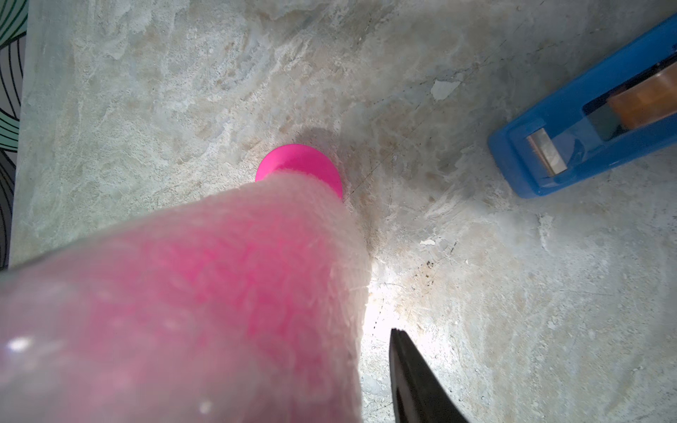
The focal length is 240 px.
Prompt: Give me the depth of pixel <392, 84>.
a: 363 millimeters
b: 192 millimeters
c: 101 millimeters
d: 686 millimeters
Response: b: 192 millimeters

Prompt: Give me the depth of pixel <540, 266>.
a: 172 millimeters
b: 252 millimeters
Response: a: 172 millimeters

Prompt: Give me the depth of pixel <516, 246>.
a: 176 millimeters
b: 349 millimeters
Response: a: 176 millimeters

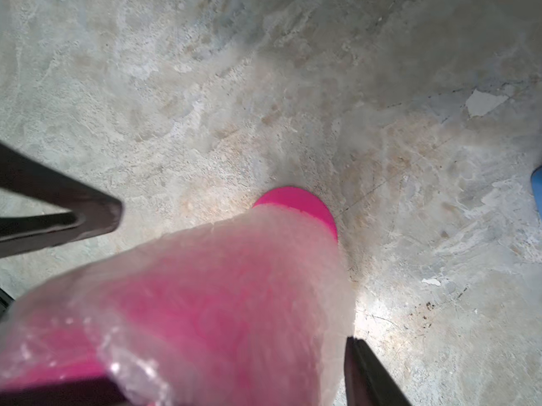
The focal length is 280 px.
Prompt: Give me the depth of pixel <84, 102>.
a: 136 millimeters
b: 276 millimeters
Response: b: 276 millimeters

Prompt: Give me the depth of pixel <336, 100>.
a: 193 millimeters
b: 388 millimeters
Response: a: 193 millimeters

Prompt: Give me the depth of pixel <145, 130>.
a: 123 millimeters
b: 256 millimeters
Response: b: 256 millimeters

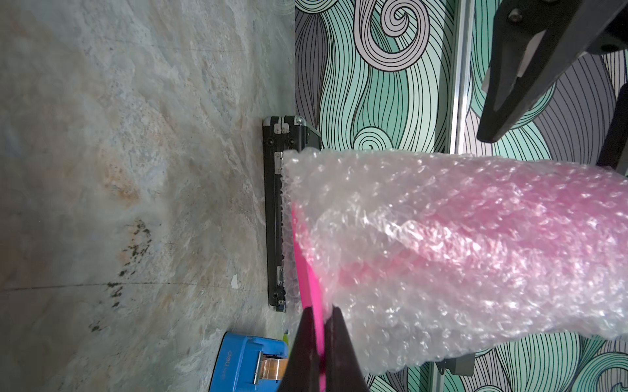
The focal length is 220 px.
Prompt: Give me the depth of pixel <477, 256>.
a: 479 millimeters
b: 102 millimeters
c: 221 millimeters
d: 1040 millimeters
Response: b: 102 millimeters

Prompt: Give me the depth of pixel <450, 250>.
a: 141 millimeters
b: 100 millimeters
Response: b: 100 millimeters

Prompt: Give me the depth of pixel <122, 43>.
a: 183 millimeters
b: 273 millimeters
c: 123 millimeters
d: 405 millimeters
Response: c: 123 millimeters

